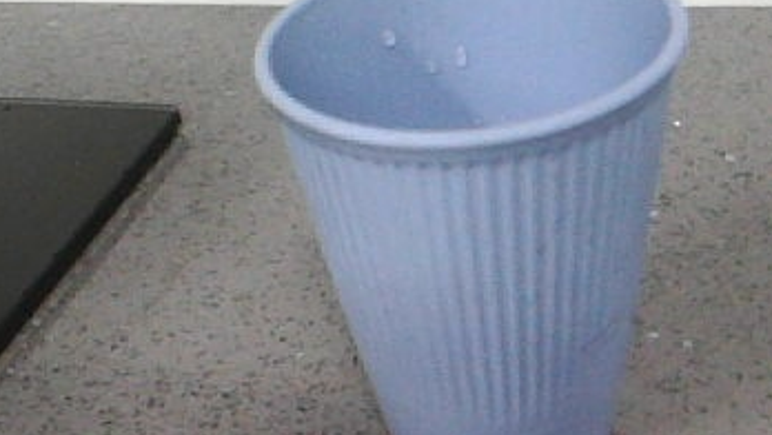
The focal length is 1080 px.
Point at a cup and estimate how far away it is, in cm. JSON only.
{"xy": [469, 96], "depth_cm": 24.5}
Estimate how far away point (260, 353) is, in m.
0.304
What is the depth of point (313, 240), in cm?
34.4
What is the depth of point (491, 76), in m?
0.242
